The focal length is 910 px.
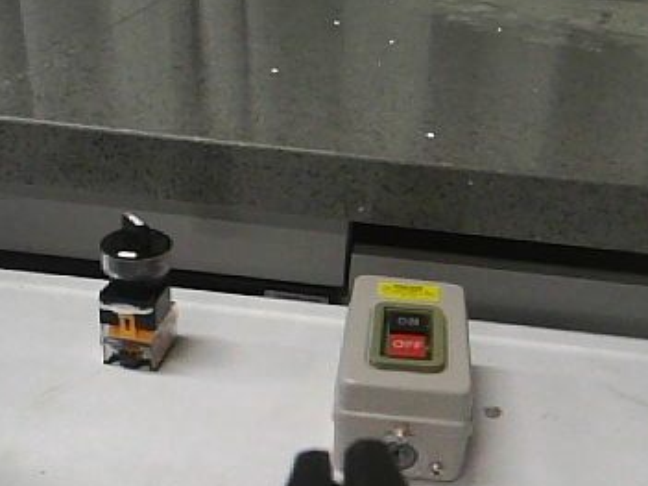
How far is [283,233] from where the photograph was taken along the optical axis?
53.1cm

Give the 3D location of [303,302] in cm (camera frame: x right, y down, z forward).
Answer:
(-1.2, 3.5, 54.2)

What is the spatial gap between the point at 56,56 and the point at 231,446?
0.348m

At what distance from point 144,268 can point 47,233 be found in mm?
135

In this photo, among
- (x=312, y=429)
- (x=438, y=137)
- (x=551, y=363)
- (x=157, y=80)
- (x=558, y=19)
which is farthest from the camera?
(x=558, y=19)

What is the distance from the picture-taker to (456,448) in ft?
1.256

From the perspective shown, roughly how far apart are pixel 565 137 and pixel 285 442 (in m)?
0.262

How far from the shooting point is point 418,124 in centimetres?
55.5

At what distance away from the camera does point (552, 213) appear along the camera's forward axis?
48.8 cm

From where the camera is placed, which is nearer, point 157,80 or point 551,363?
point 551,363

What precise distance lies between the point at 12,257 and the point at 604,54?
0.510 meters

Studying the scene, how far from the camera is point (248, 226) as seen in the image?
531 millimetres

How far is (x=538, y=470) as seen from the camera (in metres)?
0.407

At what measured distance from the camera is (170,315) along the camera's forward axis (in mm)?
472

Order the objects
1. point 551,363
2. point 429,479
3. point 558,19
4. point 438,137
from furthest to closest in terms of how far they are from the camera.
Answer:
point 558,19, point 438,137, point 551,363, point 429,479

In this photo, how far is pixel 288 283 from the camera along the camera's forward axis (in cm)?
54.8

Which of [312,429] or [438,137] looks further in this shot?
[438,137]

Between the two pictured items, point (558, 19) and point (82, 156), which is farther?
point (558, 19)

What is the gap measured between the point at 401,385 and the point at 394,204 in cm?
14.7

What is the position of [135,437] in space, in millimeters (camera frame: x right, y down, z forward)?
(-86, 88, 414)

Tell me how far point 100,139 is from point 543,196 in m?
0.243

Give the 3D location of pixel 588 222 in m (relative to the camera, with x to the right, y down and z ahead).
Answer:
(0.142, -0.011, 0.487)

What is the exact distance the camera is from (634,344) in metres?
0.516
